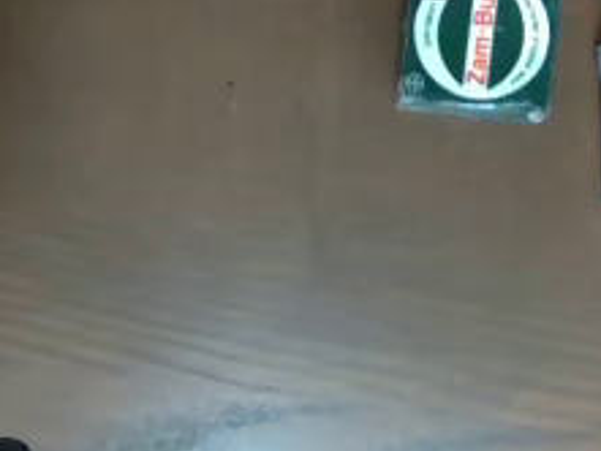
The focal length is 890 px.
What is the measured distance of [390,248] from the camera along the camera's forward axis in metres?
0.376

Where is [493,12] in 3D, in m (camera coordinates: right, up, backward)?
(0.079, 0.087, -0.350)

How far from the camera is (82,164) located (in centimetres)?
38.9

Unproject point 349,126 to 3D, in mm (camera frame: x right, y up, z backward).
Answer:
(22, 42, -379)

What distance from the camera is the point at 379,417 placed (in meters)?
0.376

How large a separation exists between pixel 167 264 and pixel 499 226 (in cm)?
14.0

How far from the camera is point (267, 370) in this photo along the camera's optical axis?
0.380 m

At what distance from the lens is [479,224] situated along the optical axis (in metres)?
0.373

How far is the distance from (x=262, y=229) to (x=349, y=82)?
7.2cm

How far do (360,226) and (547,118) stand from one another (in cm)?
9.4

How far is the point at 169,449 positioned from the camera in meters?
0.384

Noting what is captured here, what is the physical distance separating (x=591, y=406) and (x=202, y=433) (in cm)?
16.4

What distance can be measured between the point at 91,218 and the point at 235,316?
7.2 cm

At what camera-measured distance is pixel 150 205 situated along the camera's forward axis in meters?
0.386

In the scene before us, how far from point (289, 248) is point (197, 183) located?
0.047 meters

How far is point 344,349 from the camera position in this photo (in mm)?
378

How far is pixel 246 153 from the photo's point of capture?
0.382 m

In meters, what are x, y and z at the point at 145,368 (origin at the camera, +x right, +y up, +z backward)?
(-0.062, -0.059, -0.385)
